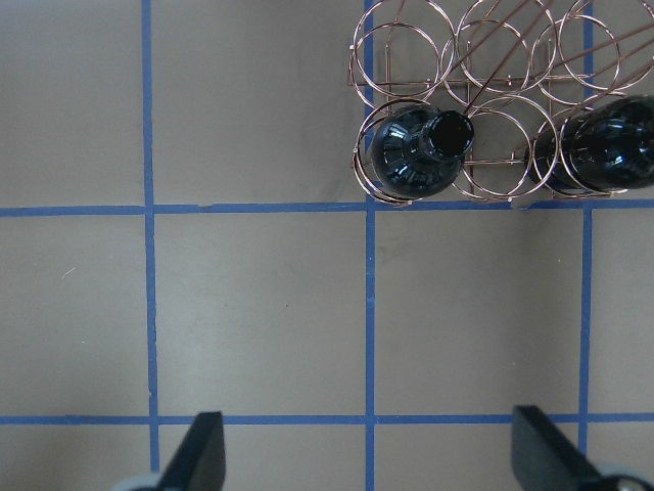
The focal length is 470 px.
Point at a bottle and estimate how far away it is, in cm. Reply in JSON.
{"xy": [421, 143], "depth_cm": 28.3}
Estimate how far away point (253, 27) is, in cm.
51.2
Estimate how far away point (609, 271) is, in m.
0.52
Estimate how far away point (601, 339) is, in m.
0.52
